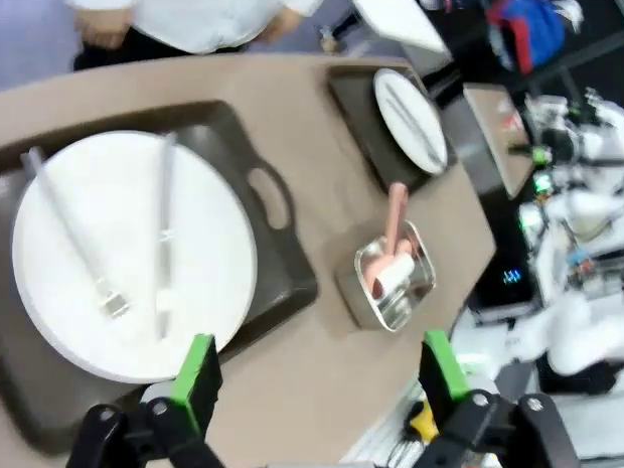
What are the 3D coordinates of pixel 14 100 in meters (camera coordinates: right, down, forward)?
(-0.322, -0.147, 0.282)

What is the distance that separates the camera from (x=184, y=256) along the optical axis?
369mm

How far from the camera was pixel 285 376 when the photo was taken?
0.421 m

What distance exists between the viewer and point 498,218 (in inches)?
73.89

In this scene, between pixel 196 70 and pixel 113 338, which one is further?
pixel 196 70

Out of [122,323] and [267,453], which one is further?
[267,453]

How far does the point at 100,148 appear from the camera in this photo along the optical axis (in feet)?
1.067

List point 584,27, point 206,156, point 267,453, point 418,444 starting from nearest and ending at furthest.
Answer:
point 267,453
point 206,156
point 418,444
point 584,27

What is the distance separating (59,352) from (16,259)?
0.090 meters

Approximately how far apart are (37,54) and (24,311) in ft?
4.373

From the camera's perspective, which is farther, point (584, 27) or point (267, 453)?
point (584, 27)

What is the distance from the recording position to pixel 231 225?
0.408 m

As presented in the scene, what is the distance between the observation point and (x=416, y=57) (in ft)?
9.447

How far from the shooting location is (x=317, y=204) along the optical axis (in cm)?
54.0

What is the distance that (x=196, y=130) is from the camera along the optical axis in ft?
1.420

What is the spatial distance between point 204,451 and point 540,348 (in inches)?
38.25

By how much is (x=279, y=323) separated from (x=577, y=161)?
0.798m

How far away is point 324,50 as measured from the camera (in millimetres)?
2164

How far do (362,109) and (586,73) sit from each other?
410.3 centimetres

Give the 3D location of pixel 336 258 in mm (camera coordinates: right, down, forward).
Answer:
(36, 35, 537)

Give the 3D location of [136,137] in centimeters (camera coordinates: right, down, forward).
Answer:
(-18.9, -10.4, 35.4)

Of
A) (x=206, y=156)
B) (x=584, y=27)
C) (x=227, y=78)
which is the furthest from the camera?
(x=584, y=27)

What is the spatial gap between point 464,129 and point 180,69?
1.783 meters
